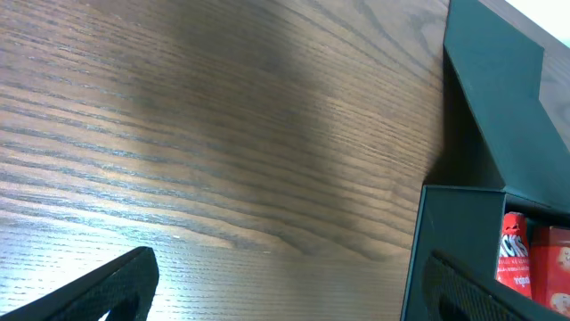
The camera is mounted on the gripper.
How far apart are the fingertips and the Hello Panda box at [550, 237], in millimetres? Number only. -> 338
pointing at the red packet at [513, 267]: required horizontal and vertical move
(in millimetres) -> right by 227 and down by 149
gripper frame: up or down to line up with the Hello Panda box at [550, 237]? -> down
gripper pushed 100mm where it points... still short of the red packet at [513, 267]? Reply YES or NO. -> YES
